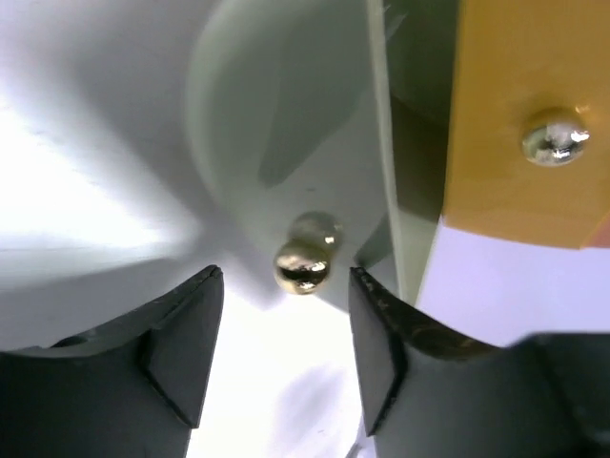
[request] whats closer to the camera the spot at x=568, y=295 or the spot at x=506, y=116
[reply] The spot at x=506, y=116, by the look of it.
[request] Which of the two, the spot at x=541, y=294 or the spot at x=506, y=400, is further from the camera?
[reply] the spot at x=541, y=294
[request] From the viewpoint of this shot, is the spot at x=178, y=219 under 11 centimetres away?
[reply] No.
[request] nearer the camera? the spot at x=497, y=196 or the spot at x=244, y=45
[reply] Should be the spot at x=244, y=45.
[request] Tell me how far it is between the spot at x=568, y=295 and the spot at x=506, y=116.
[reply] I'd say 55.9 centimetres.
